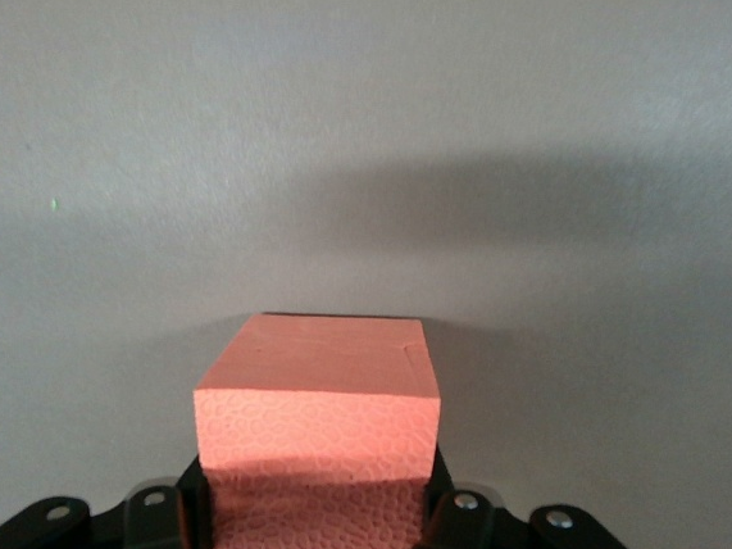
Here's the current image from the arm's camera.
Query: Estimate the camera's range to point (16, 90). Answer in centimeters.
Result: About 16.9 cm.
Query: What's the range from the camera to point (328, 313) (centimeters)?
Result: About 18.1 cm.
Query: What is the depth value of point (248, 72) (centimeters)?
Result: About 16.6 cm.
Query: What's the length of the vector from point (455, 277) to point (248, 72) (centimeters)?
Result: About 10.0 cm.
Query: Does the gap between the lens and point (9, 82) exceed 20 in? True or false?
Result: False.
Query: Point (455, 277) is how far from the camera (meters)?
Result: About 0.177 m.
